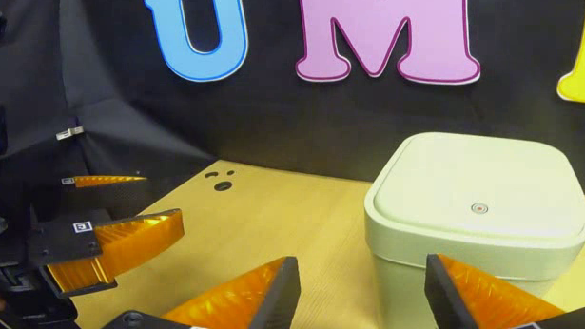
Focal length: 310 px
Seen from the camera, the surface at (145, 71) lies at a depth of 780 mm.
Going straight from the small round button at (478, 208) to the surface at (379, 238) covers 83 mm.
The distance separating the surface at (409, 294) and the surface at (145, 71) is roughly 873 mm.
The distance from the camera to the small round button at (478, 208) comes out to 201 mm.
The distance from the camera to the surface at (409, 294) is 243 mm.
